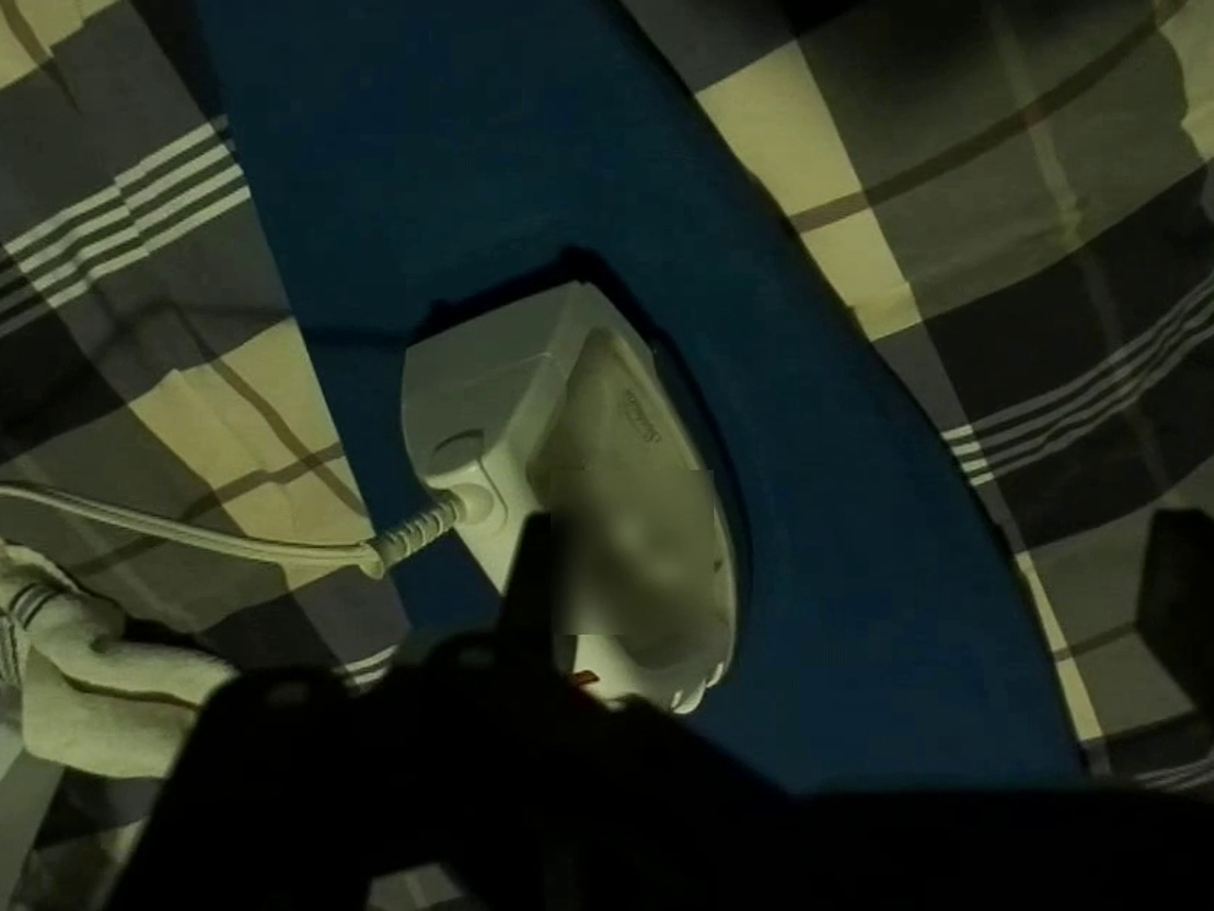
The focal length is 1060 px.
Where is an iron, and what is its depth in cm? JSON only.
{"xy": [493, 381], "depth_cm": 41.6}
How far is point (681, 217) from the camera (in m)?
0.46
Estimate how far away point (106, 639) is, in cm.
63.9
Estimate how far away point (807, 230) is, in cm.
48.3
